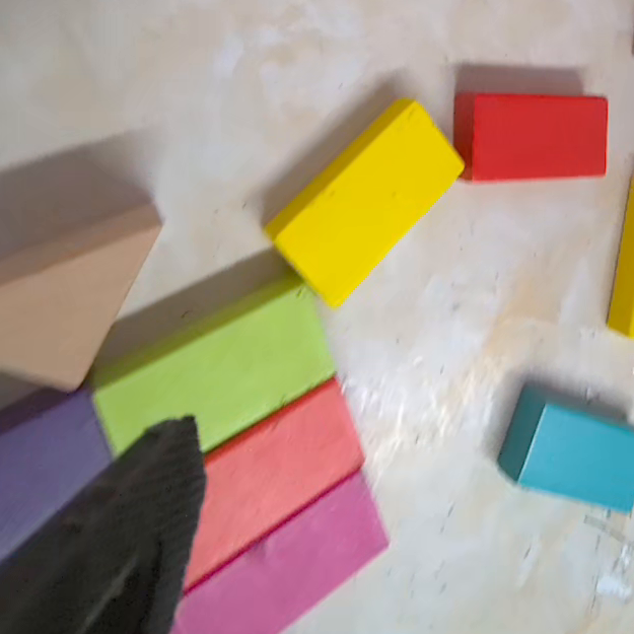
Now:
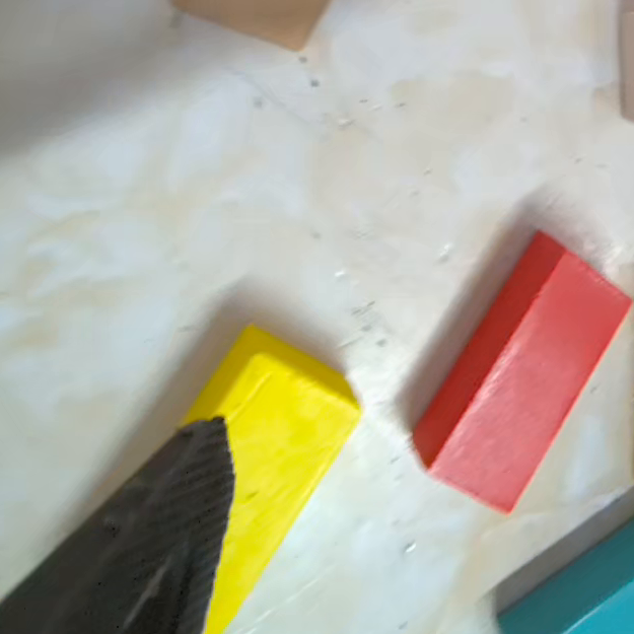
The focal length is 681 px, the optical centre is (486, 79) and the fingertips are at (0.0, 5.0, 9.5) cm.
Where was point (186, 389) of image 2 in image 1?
[354, 126]
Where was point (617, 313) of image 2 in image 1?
[611, 178]
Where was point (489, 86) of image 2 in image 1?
[558, 3]
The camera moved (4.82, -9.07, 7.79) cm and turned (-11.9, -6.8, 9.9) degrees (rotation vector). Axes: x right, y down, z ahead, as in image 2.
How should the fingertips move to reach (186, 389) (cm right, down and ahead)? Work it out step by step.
In image 1: (354, 126)
Lens distortion: small
Corrected for the turn = (354, 126) rotated by (11.9, 6.8, -9.9) degrees = (434, 0)
Shift in y = 0 - 389 = -389 px
Pixels from centre = 0 - 79 = -79 px
Depth = (focal length * move down - pixels from centre * move ahead) / shift = (681 * (-9.07) - (-79) * 7.79) / (-389) = (-6176.67 - (-615.41)) / (-389) = -5561.26 / (-389) = 14.3 cm
Right of the camera ~ -6.3 cm
Down from the camera ~ 6.1 cm
From the fingertips = (right, down, depth) - fingertips = (-6.3, 6.1, 14.3) - (0.0, 5.0, 9.5) = (-6.3, 1.1, 4.8) cm
If I closed now, would that point be between the fingertips? no
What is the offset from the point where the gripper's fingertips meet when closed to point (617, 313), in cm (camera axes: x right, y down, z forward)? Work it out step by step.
In image 1: (611, 178)
Lens distortion: small
Corrected for the turn = (611, 178) rotated by (11.9, 6.8, -9.9) degrees = (699, 7)
Shift in y = 7 - 313 = -306 px
Pixels from centre = 7 - 79 = -72 px
Depth = (focal length * move down - pixels from centre * move ahead) / shift = (681 * (-9.07) - (-72) * 7.79) / (-306) = (-6176.67 - (-560.88)) / (-306) = -5615.79 / (-306) = 18.4 cm
Right of the camera ~ 3.5 cm
Down from the camera ~ 5.9 cm
From the fingertips = (right, down, depth) - fingertips = (3.5, 5.9, 18.4) - (0.0, 5.0, 9.5) = (3.5, 0.9, 8.9) cm
If I closed now, would that point be between the fingertips? no
